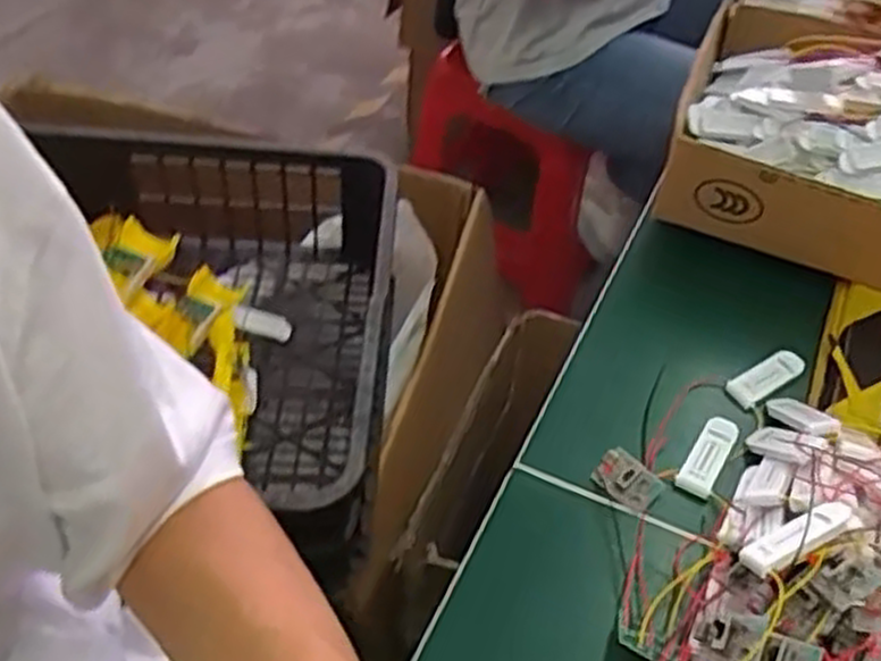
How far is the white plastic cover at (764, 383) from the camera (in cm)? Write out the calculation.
Edges: (733, 399), (796, 354)
Real span: about 5.1 cm
Apparent span = sqrt((796 - 733)^2 + (399 - 354)^2) = 77 px
Focal length: about 880 px
Depth = focal length * real span / apparent span = 880 * 5.1 / 77 = 58.3 cm
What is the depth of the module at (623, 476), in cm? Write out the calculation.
Edges: (601, 458), (654, 501)
Real span: about 4.0 cm
Apparent span = sqrt((654 - 601)^2 + (501 - 458)^2) = 68 px
Depth = focal length * real span / apparent span = 880 * 4.0 / 68 = 51.8 cm
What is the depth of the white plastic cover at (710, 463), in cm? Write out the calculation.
Edges: (725, 418), (689, 493)
Real span: about 4.9 cm
Apparent span = sqrt((725 - 689)^2 + (493 - 418)^2) = 83 px
Depth = focal length * real span / apparent span = 880 * 4.9 / 83 = 52.0 cm
